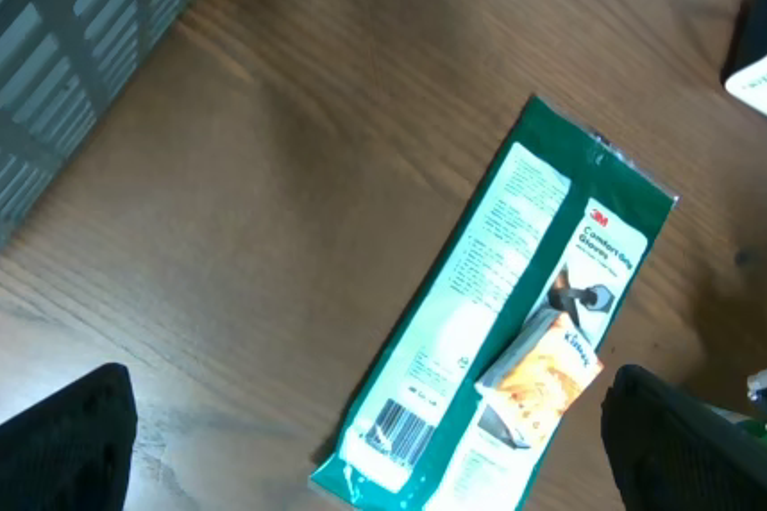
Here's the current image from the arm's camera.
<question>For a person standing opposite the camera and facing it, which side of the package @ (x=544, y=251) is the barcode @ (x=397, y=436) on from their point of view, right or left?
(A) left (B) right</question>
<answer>B</answer>
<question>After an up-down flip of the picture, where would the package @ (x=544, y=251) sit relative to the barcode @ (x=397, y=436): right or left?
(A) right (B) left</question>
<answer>A</answer>
